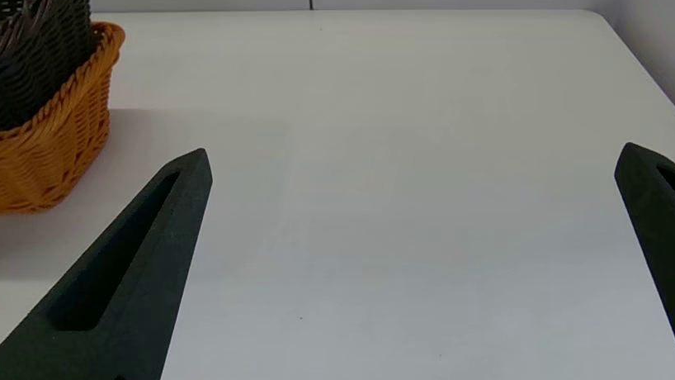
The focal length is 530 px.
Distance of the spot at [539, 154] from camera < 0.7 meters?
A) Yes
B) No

A

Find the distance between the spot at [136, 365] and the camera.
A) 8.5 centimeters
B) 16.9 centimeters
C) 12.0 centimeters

A

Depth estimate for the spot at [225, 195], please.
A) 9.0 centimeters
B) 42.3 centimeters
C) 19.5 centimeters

B

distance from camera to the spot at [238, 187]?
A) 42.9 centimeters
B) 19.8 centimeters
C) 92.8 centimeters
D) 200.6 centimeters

A

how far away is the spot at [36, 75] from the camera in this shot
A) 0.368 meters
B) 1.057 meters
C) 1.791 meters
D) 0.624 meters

A

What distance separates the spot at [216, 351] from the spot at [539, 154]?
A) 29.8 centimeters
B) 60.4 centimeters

A

